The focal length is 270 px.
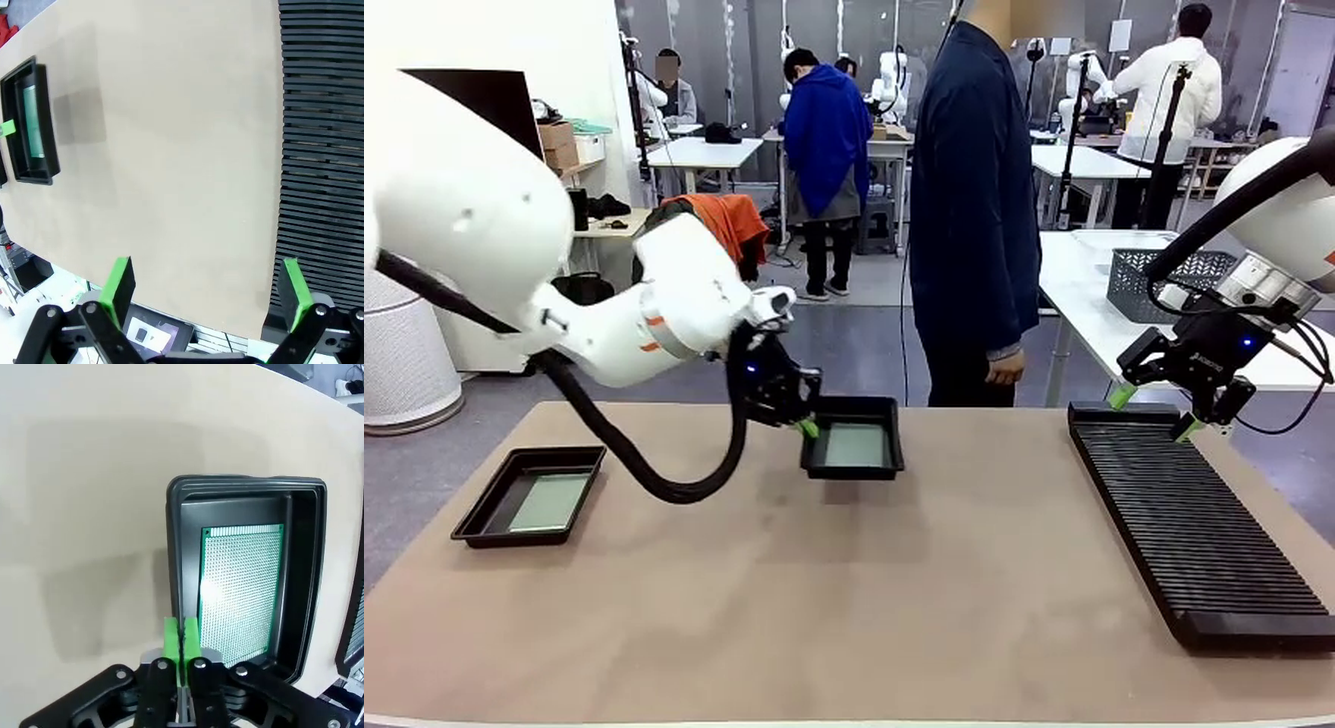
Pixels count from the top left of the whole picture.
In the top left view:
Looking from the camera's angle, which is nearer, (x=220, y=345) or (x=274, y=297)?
(x=274, y=297)

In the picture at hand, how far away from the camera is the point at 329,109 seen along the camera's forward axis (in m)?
0.216

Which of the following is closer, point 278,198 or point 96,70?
point 278,198

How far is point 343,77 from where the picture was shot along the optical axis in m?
0.200

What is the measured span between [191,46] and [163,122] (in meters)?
0.102

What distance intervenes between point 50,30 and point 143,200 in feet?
1.192

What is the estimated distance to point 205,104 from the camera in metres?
0.304

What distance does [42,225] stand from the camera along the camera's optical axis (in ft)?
2.072

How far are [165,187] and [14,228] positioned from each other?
2.244 feet

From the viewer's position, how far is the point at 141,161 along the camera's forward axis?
38.1 centimetres

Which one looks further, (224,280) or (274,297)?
(224,280)

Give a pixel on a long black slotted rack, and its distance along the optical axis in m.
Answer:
[363, 152], 0.209 m

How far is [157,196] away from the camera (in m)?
0.386

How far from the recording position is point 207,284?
1.284 feet

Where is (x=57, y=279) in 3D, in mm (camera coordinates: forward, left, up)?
(874, 455, -347)

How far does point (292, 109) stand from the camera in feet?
0.777

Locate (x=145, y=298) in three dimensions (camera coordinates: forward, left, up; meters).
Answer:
(0.487, 0.072, -0.222)

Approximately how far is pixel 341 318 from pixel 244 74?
25.0cm
